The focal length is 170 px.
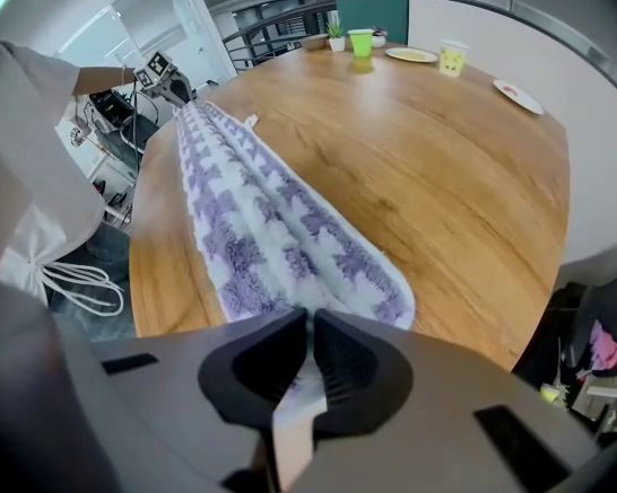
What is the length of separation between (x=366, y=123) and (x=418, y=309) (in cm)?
23.6

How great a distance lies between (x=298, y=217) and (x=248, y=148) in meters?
0.147

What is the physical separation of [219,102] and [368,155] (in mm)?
489

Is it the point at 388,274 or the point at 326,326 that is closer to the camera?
the point at 326,326

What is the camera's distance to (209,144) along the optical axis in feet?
0.608

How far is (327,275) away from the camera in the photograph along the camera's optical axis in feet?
0.447

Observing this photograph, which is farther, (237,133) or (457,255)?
(237,133)

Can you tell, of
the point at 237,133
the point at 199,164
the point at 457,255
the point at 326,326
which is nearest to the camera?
the point at 326,326

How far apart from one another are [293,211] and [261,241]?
40mm

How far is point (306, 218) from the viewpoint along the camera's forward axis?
0.149 meters

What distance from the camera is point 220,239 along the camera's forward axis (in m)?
0.143

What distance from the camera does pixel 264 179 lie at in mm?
173

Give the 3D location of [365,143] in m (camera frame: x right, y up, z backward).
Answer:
(0.071, 0.127, -0.182)

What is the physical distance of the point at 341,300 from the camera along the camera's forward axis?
0.430ft

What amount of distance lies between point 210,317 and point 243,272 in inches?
2.96

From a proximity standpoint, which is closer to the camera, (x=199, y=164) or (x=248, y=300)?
(x=248, y=300)

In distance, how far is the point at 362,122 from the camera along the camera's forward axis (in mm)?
197

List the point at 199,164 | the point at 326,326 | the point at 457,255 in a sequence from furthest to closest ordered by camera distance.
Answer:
the point at 199,164 → the point at 457,255 → the point at 326,326

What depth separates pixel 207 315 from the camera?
16.1 cm

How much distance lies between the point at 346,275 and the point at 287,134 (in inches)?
8.53

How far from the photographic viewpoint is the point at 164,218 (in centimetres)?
23.6

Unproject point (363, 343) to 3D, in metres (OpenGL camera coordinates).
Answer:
(0.024, -0.044, -0.070)

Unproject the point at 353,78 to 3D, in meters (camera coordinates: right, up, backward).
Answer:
(0.094, 0.356, -0.254)
